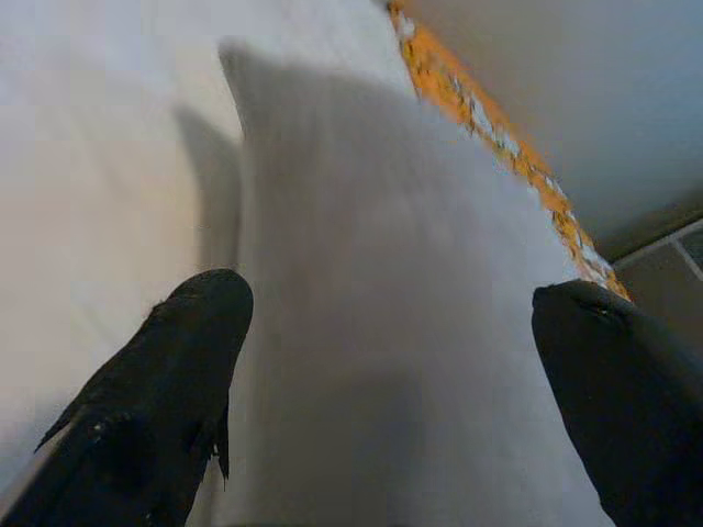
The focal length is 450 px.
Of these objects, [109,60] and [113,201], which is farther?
[109,60]

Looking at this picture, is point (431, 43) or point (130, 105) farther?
point (431, 43)

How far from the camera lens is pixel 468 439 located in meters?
0.135

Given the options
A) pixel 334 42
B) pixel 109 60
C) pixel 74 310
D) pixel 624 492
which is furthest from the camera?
pixel 334 42

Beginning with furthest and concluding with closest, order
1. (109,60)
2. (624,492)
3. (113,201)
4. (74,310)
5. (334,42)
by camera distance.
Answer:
1. (334,42)
2. (109,60)
3. (113,201)
4. (74,310)
5. (624,492)

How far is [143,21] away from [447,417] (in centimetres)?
34.3

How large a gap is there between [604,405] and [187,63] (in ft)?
1.162

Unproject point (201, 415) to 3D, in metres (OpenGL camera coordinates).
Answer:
(-0.025, -0.025, -0.074)

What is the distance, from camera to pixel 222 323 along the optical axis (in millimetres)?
84

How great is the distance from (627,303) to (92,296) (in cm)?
19.9

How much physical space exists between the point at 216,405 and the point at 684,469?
7.2 centimetres

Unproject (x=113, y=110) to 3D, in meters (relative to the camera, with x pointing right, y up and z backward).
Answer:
(-0.139, 0.090, -0.260)

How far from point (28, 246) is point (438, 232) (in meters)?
0.174

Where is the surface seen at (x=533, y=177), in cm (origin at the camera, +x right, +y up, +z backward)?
(40.4, 19.7, -100.6)

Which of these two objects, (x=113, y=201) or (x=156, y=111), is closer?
(x=113, y=201)

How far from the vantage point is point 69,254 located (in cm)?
19.8

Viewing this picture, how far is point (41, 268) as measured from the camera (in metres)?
0.186

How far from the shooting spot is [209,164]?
0.289 metres

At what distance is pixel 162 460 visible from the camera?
0.208 feet

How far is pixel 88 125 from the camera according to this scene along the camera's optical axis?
0.792 ft

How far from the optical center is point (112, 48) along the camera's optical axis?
0.940 feet

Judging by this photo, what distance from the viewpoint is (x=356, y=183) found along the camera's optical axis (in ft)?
0.728

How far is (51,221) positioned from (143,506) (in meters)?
0.181
